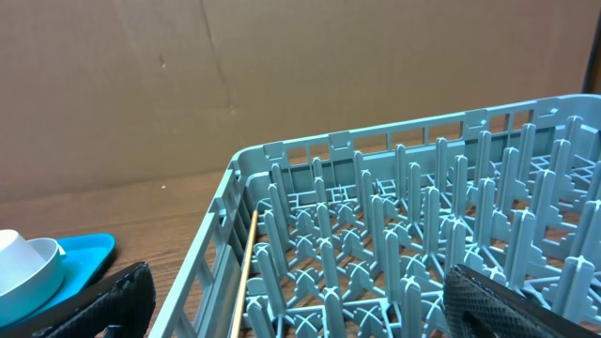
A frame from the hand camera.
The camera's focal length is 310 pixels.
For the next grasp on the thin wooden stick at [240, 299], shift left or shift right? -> left
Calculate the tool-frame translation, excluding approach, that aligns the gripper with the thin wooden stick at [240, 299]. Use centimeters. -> 5.6 left, then 16.7 down
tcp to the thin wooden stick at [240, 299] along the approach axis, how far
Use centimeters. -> 14.3
